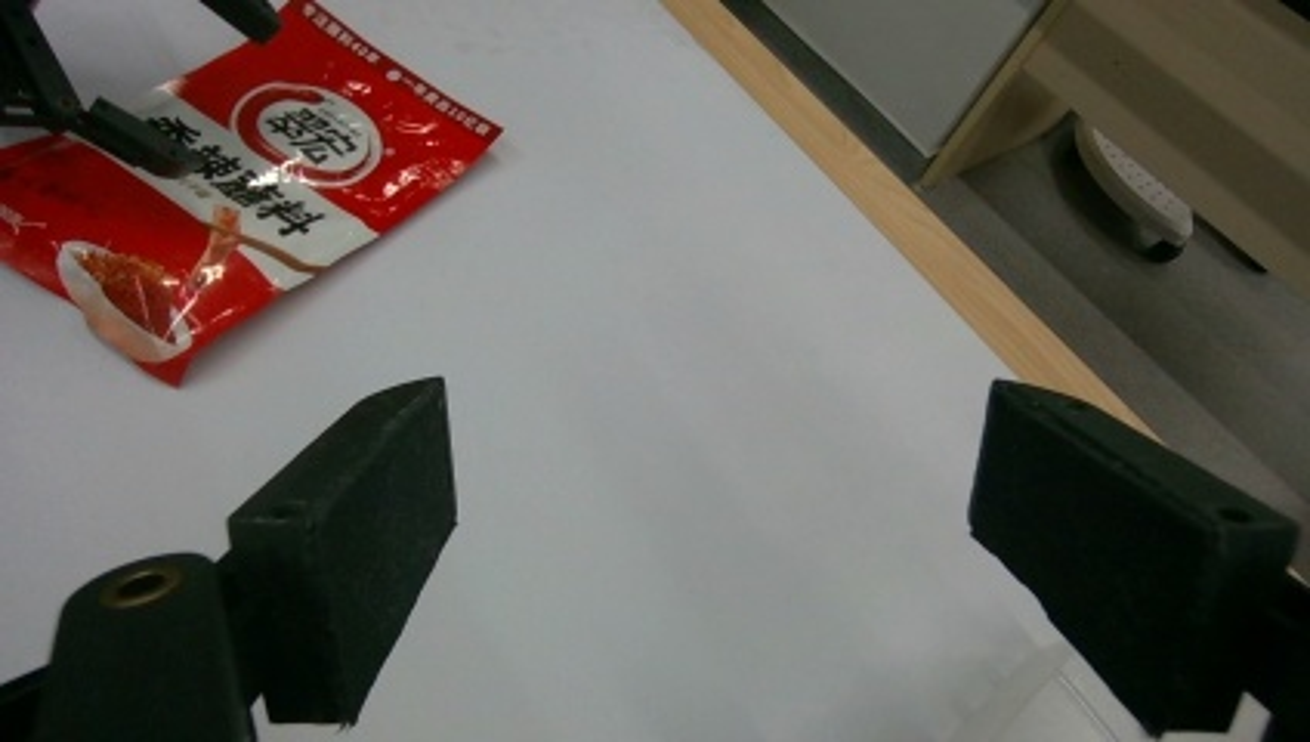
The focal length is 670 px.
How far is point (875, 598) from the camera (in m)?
0.315
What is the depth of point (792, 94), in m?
0.553
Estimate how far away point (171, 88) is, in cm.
36.8
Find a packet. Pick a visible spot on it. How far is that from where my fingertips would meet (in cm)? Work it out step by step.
Where the fingertips would meet: pixel (706, 409), depth ≈ 11.2 cm
Packet: pixel (329, 137), depth ≈ 37.1 cm
Ahead = object depth - fingertip depth = 37.1 - 11.2 = 25.9 cm
Right of the fingertips ≈ -18.9 cm
Down from the fingertips ≈ -13.6 cm
Distance = sqrt(ahead^2 + right^2 + down^2) = sqrt(25.9^2 + (-18.9)^2 + (-13.6)^2) = 34.8 cm
